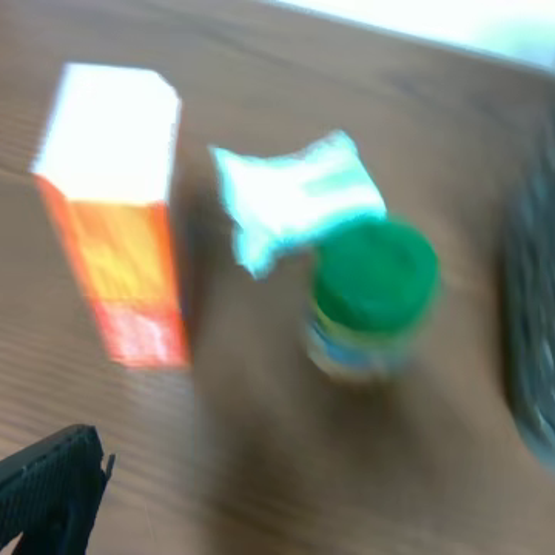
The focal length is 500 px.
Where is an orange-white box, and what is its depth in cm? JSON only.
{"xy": [104, 164], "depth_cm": 18.4}
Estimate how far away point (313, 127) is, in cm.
44.2
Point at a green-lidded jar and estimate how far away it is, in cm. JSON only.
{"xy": [375, 279], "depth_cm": 24.8}
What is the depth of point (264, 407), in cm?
28.6
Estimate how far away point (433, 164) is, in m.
0.437
